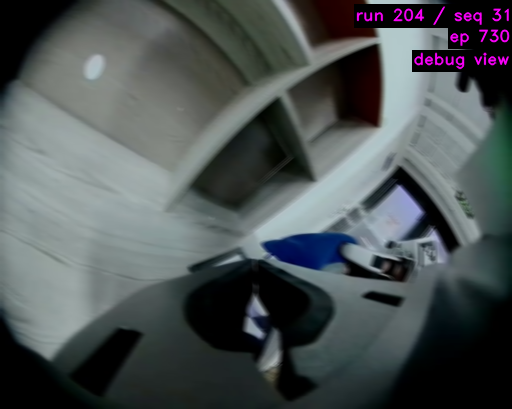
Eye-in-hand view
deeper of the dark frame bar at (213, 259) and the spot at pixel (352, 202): spot at pixel (352, 202)
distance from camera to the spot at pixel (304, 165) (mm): 304
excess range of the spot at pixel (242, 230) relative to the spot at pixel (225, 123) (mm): 225
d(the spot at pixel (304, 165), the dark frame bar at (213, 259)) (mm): 311
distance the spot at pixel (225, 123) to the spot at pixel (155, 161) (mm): 209
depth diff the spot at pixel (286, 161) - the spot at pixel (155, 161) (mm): 164
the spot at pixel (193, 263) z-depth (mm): 180
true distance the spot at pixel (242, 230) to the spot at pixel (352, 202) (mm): 1672
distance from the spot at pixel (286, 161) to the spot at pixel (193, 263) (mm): 396
